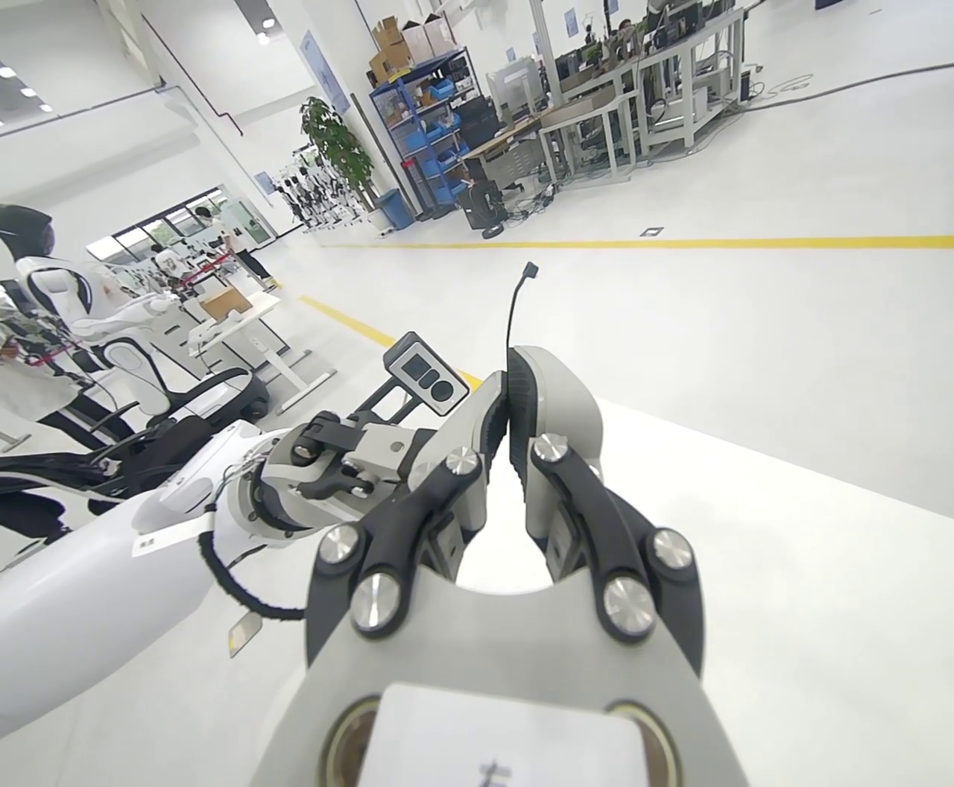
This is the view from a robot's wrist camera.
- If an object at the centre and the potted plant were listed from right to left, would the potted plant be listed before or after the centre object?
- After.
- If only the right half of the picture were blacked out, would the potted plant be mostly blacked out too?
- No.
